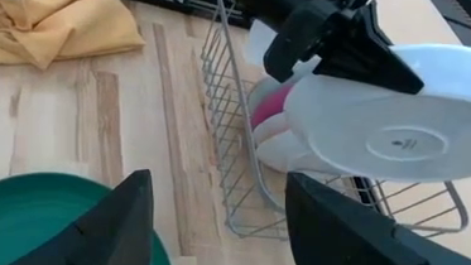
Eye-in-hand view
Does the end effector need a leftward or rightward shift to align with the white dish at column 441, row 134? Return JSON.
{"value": "right"}
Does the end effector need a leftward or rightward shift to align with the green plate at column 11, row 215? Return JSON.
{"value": "left"}
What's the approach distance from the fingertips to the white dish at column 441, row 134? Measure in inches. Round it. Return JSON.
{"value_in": 9}
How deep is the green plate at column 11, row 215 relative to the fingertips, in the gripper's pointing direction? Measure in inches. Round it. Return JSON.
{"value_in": 11}
